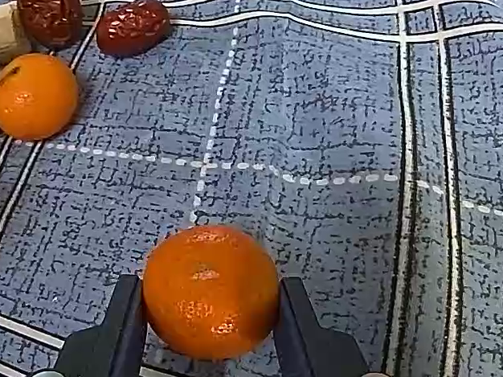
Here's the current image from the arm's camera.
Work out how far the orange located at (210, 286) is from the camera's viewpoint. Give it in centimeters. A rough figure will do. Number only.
10

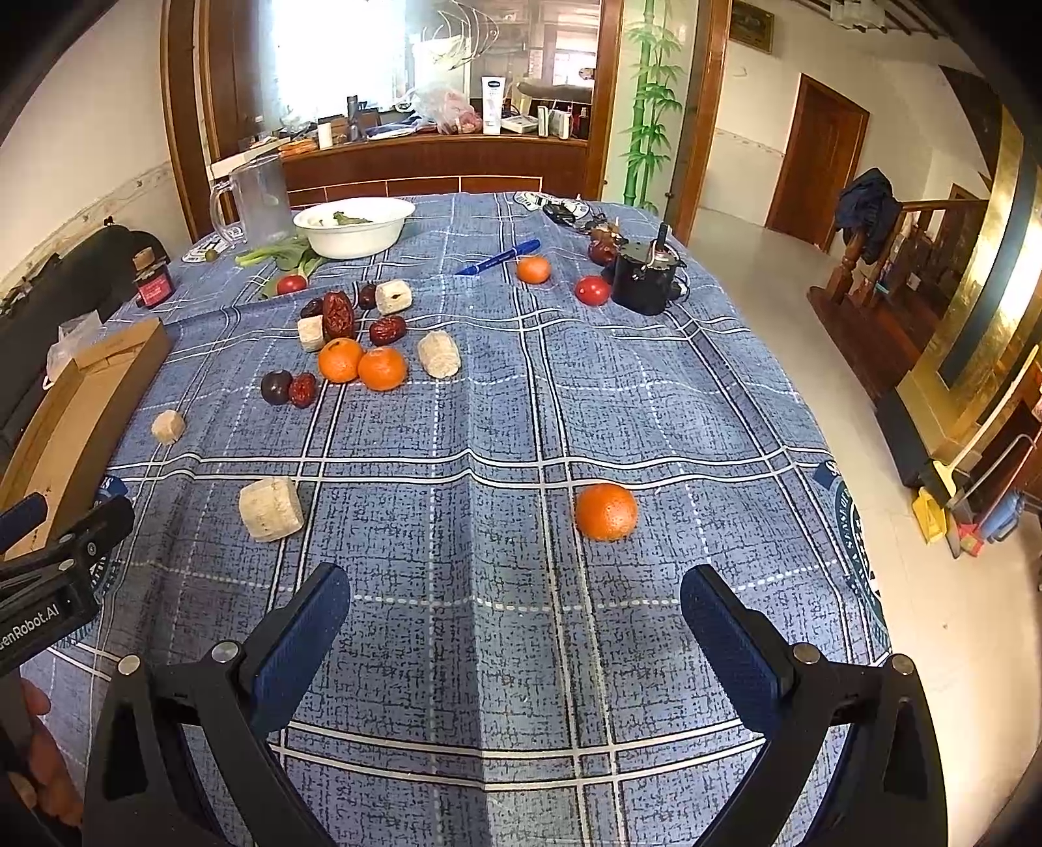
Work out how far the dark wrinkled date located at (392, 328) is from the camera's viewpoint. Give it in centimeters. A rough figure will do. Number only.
30

